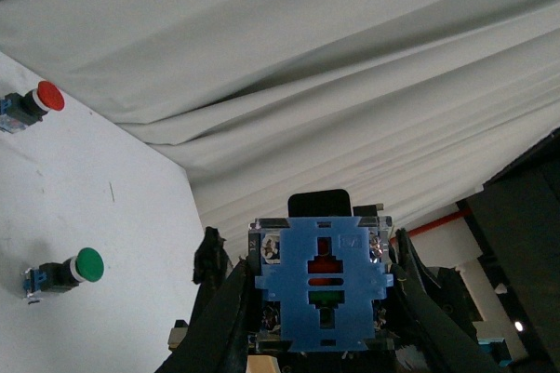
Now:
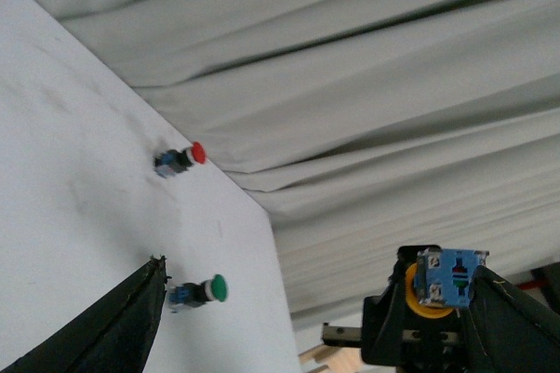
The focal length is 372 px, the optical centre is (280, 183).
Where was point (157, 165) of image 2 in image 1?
out of view
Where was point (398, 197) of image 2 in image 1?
[323, 140]
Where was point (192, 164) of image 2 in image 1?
[44, 111]
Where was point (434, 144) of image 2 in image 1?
[355, 77]
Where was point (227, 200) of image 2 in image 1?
[122, 157]
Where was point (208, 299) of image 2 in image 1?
[77, 280]
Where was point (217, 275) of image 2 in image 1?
[84, 250]
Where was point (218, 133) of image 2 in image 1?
[91, 73]
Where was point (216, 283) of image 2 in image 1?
[82, 259]
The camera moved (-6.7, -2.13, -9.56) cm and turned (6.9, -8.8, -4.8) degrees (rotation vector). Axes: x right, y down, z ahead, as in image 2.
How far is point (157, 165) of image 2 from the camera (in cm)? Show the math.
Match in image 1: out of view, so can't triangulate
Depth by eye ≈ 58.1 cm
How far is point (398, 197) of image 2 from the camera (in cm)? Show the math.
Match in image 1: (323, 140)
Lens distortion: small
With the camera's turn undone = (323, 140) rotated by (-6.9, 8.8, 4.8) degrees = (384, 191)
Disparity in x = 384 - 398 = -14 px
Pixels from centre = 384 - 280 = 104 px
Depth = (focal length * move right - pixels from centre * move ahead) / disparity = (372 * (-6.7) - 104 * (-9.56)) / (-14) = (-2492.4 - (-994.24)) / (-14) = -1498.16 / (-14) = 107.0 cm
